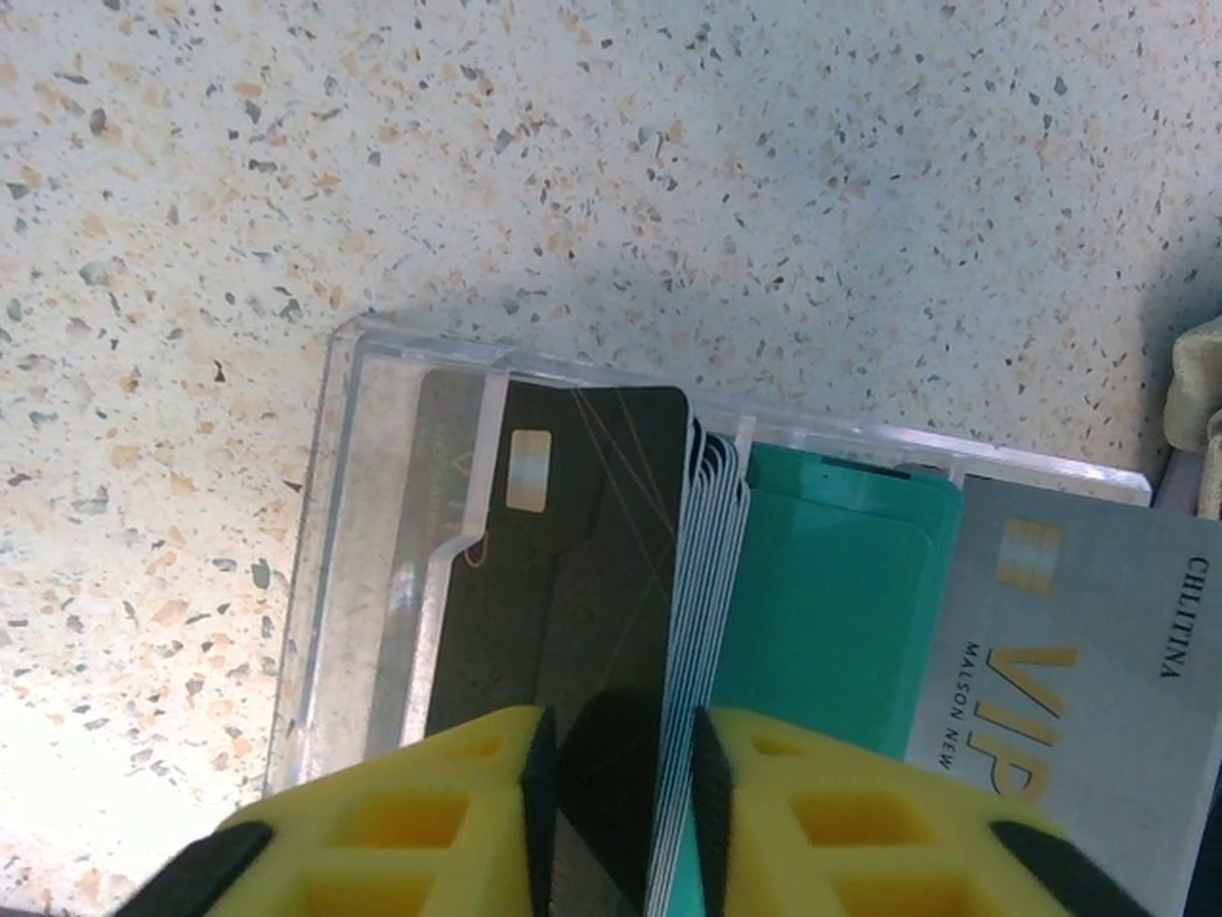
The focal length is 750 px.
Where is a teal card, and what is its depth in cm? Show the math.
Position in the image: (841, 593)
Edge pixels: (736, 580), (935, 621)
Span in pixels = √((935 - 736)² + (621 - 580)²) = 203 px
Physical span ≈ 2.6 cm
Depth = focal length × physical span / span in pixels = 750 × 2.6 / 203 = 9.6 cm
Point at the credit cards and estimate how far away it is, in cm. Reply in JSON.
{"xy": [711, 554], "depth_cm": 9.1}
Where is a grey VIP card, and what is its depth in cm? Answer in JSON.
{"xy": [1079, 688], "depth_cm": 10.9}
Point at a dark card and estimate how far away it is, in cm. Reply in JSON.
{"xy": [573, 574], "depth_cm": 9.3}
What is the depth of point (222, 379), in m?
0.121
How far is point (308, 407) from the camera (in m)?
0.126
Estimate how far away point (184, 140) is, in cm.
11.4
